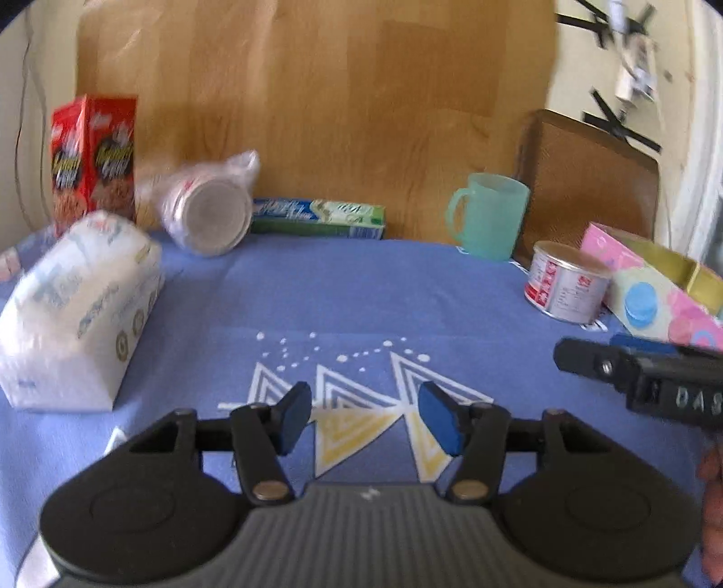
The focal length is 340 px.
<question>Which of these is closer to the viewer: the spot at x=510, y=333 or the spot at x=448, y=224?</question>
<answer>the spot at x=510, y=333</answer>
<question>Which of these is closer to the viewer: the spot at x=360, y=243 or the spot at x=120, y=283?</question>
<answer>the spot at x=120, y=283</answer>
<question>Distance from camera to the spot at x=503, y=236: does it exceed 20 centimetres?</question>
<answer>yep</answer>
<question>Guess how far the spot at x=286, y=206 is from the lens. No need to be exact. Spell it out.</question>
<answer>forty centimetres</answer>
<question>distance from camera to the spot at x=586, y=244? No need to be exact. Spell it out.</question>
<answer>thirty-five centimetres</answer>
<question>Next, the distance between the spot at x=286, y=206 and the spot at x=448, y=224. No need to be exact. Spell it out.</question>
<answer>twenty centimetres</answer>
